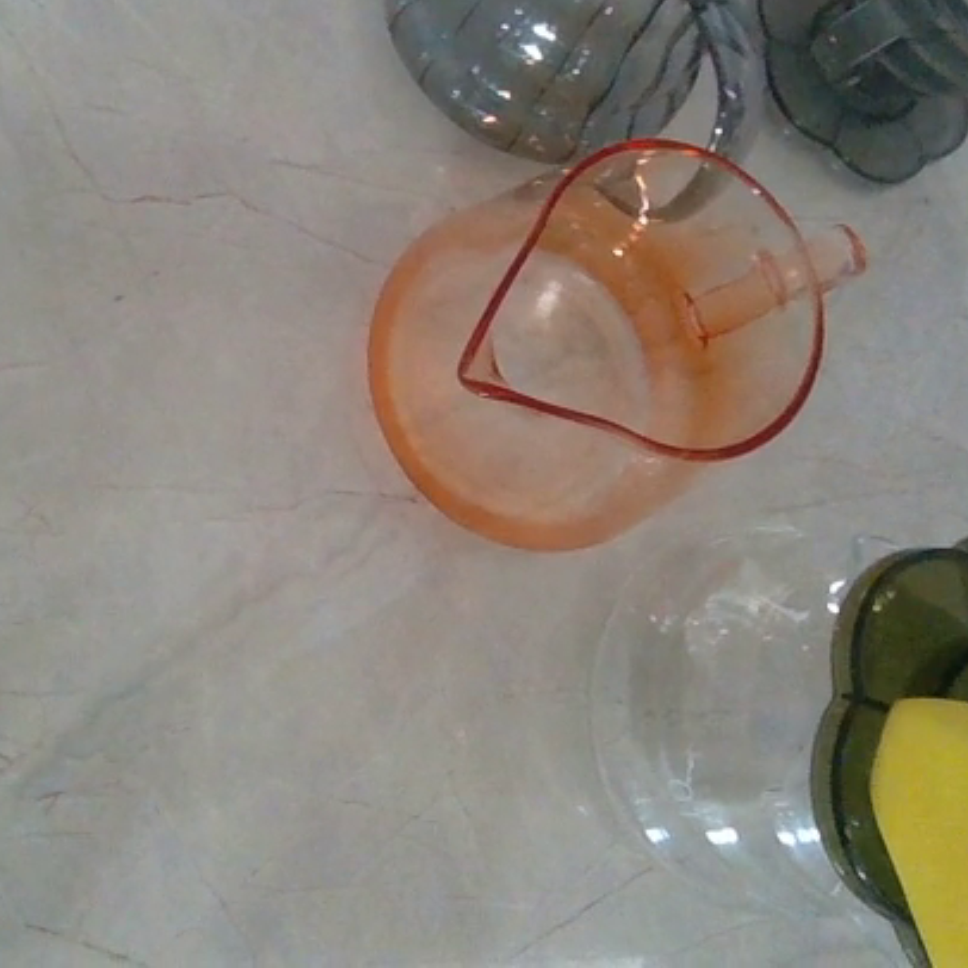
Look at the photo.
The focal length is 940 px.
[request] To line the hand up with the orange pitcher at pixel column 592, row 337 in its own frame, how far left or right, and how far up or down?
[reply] 2.4 inches to the right; 1.6 inches down
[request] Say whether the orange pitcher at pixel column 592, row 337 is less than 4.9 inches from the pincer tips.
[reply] no
